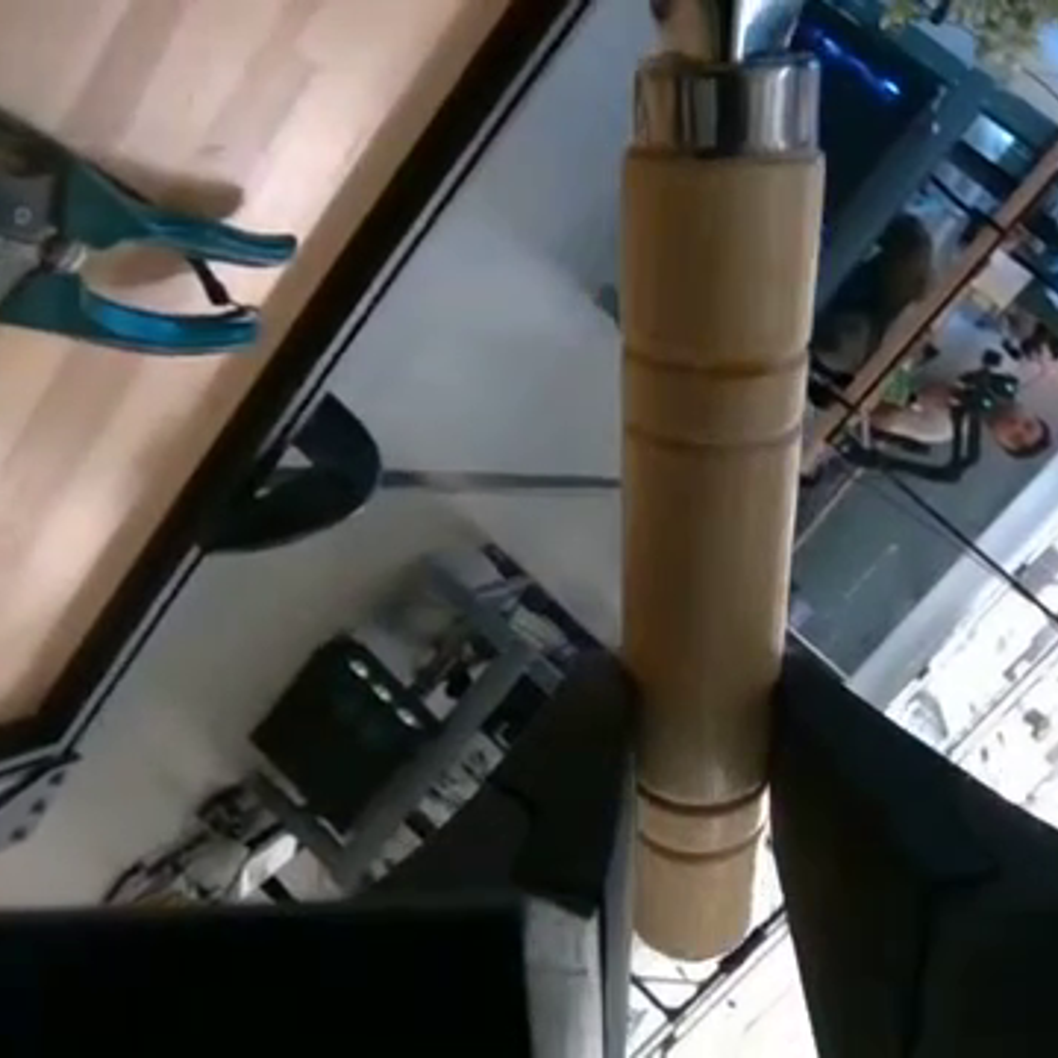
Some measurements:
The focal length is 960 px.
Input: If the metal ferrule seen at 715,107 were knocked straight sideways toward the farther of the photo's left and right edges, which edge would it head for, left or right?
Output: Left.
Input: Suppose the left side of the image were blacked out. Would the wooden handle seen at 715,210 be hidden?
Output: No.
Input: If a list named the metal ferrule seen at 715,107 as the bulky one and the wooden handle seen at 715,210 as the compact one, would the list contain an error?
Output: Yes.
